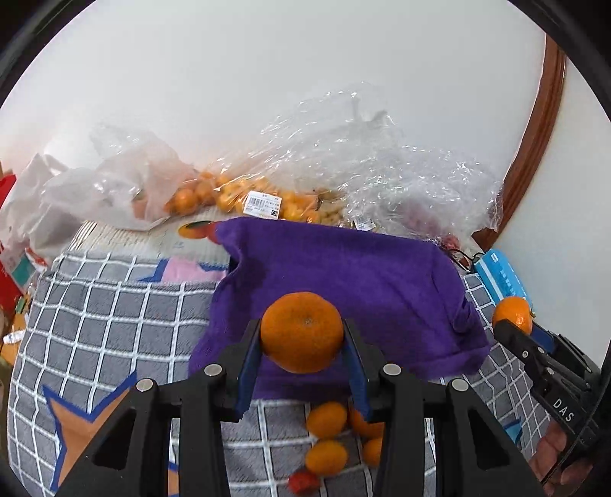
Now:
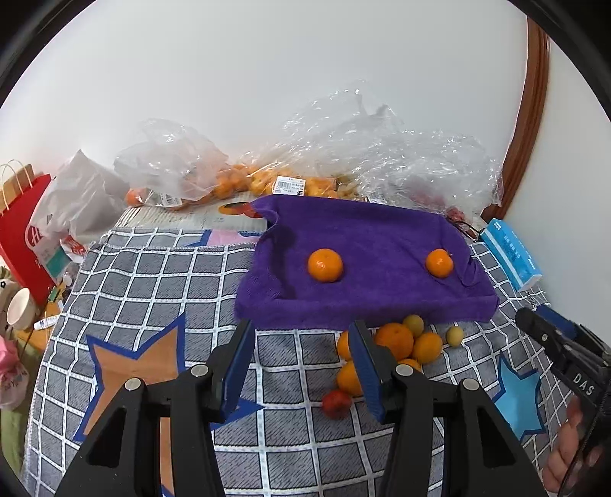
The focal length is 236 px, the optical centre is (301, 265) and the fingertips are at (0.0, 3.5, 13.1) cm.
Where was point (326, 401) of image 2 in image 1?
[292, 479]
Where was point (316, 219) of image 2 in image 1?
[292, 248]
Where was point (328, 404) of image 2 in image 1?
[295, 482]
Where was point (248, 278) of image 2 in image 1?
[204, 333]
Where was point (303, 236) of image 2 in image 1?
[275, 269]
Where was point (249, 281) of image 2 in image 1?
[205, 336]
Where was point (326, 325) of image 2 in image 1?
[295, 394]
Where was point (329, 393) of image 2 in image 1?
[295, 471]
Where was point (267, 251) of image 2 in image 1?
[226, 300]
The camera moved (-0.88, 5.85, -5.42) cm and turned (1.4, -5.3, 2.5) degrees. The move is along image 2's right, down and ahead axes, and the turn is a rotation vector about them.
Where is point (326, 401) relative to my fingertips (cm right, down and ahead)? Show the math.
Same point in image 1: (292, 479)
Lens distortion: too large to triangulate
Depth ≈ 17.3 cm
Right of the camera ≈ 2.1 cm
Down from the camera ≈ 11.3 cm
From the fingertips = (right, down, depth) − fingertips = (2.1, 11.3, 17.3) − (0.0, 3.5, 13.1) = (2.1, 7.8, 4.2) cm
Between the fingers? no
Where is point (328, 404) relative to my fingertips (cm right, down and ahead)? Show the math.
Same point in image 1: (295, 482)
Lens distortion: too large to triangulate
Depth ≈ 17.0 cm
Right of the camera ≈ 2.3 cm
Down from the camera ≈ 11.5 cm
From the fingertips = (right, down, depth) − fingertips = (2.3, 11.5, 17.0) − (0.0, 3.5, 13.1) = (2.3, 8.0, 3.9) cm
Between the fingers? no
